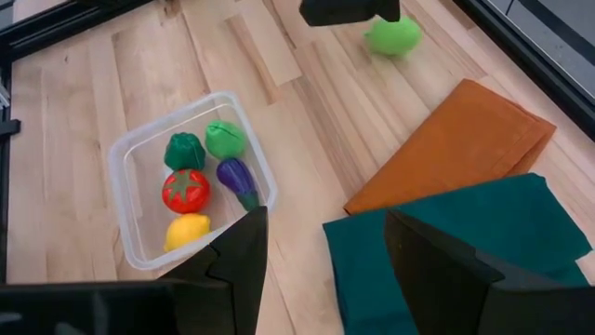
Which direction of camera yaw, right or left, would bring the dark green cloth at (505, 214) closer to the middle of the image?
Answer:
right
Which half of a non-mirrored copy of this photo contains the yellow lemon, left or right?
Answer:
left
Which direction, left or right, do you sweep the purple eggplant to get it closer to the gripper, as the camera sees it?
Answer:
right
